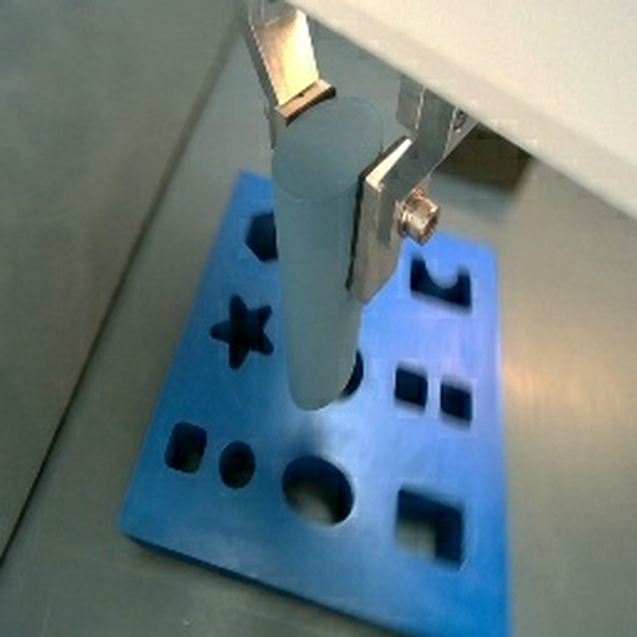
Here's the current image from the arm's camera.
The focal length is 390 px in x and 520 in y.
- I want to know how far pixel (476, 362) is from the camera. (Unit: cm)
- 28.6 centimetres
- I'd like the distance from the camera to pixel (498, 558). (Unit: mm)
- 233 millimetres
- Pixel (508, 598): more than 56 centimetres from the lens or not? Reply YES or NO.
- NO
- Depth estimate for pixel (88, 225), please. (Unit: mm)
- 320 millimetres
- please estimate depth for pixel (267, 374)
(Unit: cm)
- 26.6 centimetres
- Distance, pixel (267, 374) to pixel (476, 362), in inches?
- 6.0 inches
